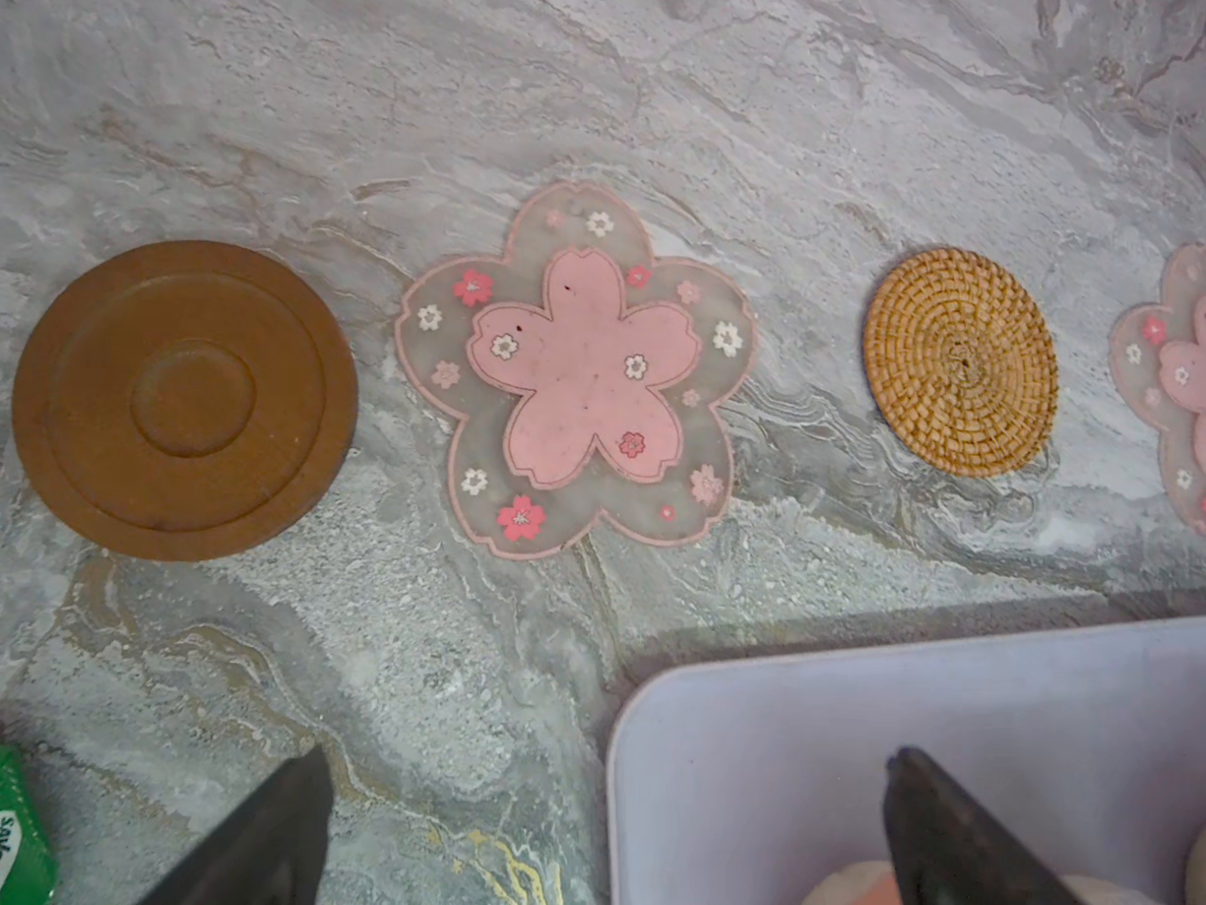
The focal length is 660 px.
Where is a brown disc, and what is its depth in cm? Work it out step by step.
Location: (185, 391)
Edges: (184, 241), (184, 559)
Apparent size = 559 - 241 = 318 px
Real size ≈ 10.8 cm
Depth = focal length · real size / apparent size = 660 · 10.8 / 318 = 22.4 cm
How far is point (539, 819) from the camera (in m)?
0.246
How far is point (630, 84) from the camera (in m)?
0.316
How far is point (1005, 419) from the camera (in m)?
0.323
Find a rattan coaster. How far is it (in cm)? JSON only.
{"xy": [960, 347], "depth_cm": 32.5}
